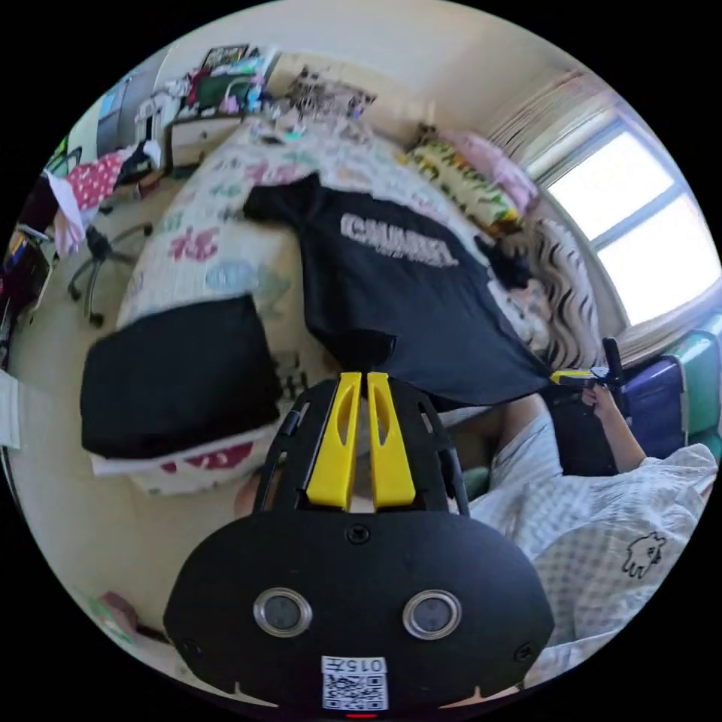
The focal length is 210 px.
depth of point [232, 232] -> I'd estimate 37.0 centimetres.
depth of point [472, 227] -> I'd estimate 104.1 centimetres.
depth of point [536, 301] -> I'd estimate 83.6 centimetres.
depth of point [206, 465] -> I'd estimate 23.3 centimetres.
